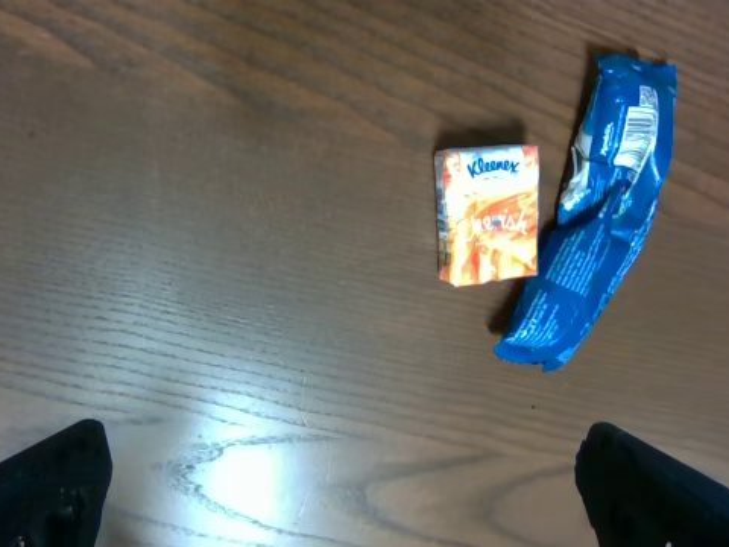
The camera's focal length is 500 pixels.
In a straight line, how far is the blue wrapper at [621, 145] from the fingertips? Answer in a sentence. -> The gap is 26.1 cm.
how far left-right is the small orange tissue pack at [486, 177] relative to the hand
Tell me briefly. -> About 7.8 cm right, I think.
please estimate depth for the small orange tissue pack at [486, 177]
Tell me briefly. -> About 26.1 cm.
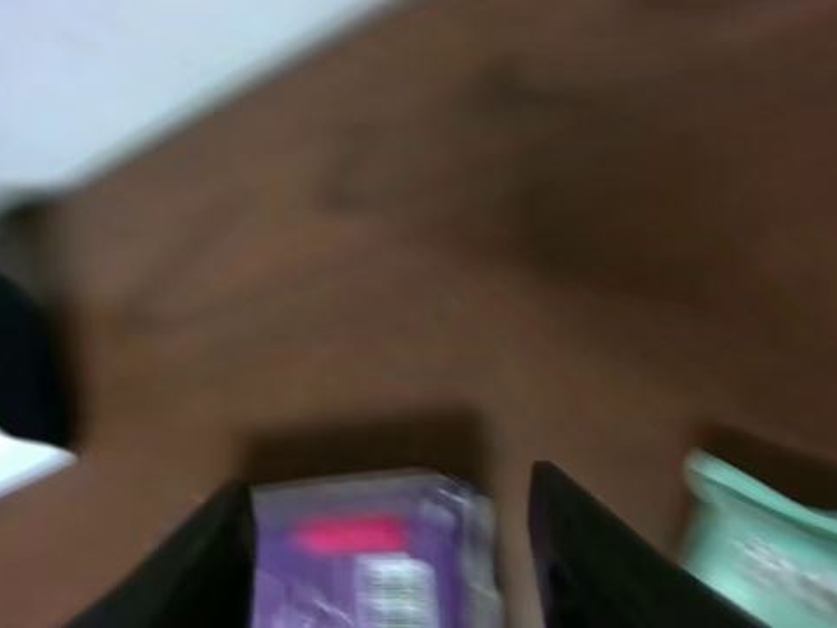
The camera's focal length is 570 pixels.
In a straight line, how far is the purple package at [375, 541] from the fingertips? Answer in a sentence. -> The gap is 10.5 cm.
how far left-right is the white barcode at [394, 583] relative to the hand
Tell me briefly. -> About 0.6 cm right, I think.
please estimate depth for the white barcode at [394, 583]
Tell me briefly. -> About 18.7 cm.
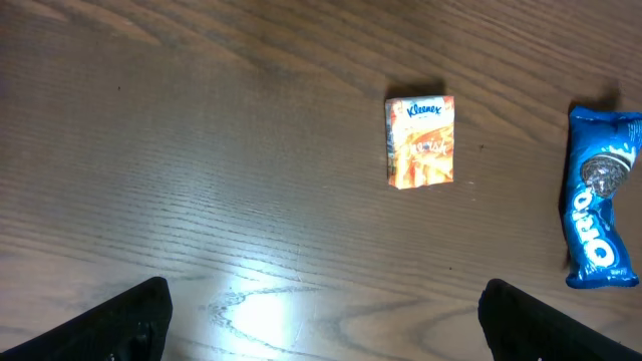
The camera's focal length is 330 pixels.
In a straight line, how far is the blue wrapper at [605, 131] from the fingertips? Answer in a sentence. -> The gap is 35.4 cm.
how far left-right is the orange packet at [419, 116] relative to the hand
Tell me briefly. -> About 7.8 cm right, I think.
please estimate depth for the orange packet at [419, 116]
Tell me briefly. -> About 26.1 cm.
